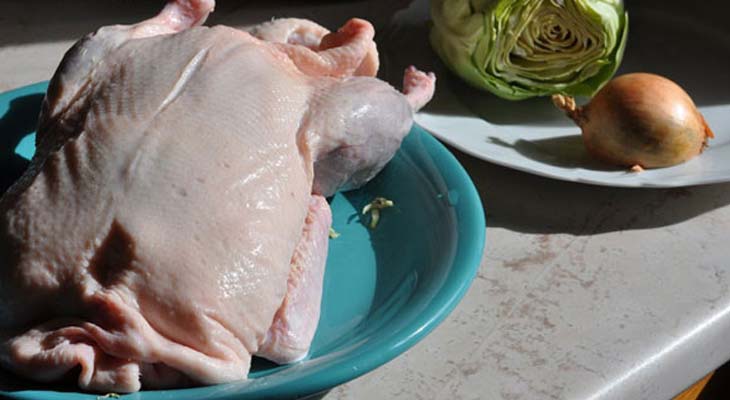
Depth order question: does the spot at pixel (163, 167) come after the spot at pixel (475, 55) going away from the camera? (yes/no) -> No
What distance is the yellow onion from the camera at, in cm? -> 89.9
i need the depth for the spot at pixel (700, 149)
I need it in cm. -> 91.9
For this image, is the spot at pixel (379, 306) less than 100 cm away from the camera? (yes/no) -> Yes
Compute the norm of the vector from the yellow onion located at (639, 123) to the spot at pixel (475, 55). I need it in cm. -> 12.1
